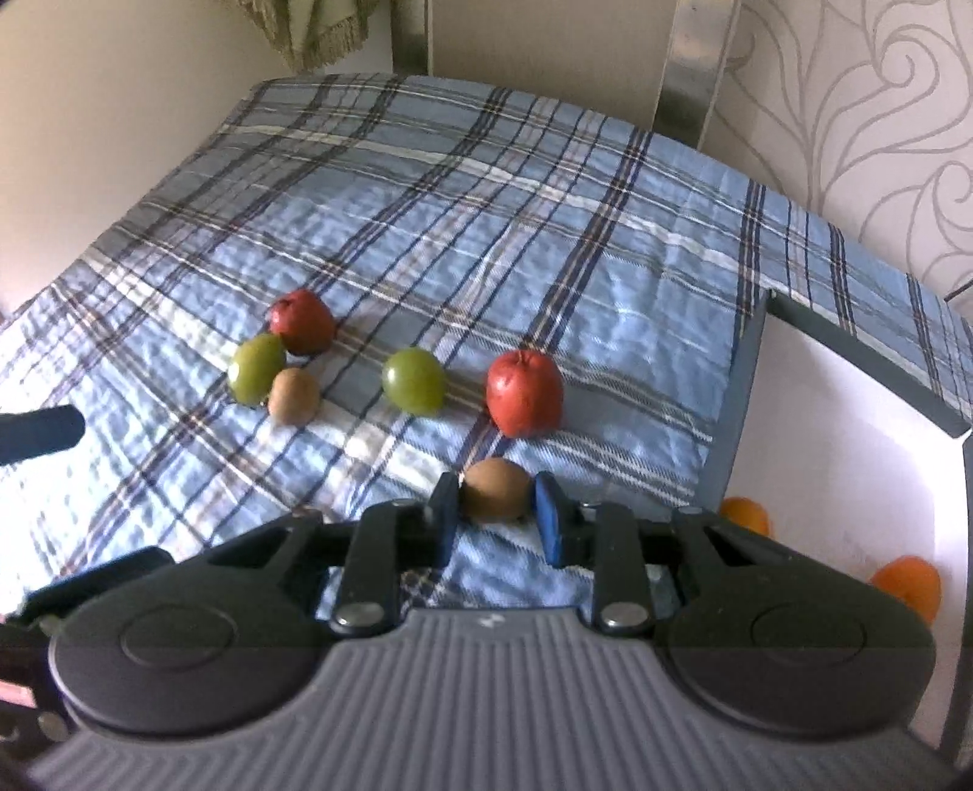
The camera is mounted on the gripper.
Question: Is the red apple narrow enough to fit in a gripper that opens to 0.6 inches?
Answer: no

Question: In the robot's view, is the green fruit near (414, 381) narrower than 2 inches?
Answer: yes

